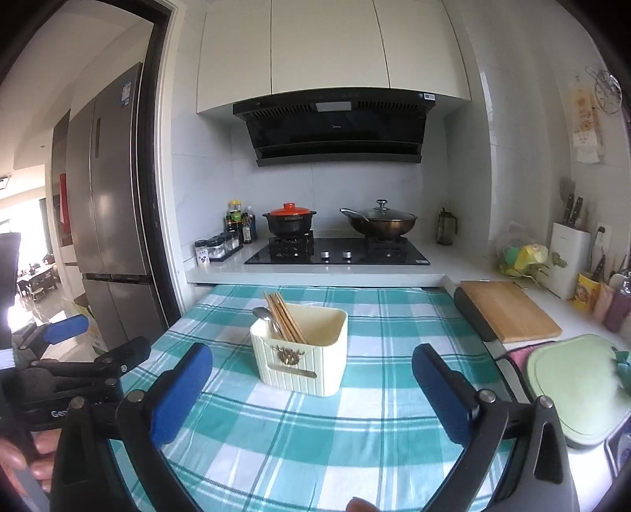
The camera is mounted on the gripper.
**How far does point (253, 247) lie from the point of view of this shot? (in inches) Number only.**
48.8

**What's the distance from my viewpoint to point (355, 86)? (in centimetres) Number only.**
76.2

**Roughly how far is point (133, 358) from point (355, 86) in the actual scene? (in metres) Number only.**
1.076

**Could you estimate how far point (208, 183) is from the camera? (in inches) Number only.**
42.7

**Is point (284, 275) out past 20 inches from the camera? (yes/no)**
yes

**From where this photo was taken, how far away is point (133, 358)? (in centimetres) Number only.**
12.6

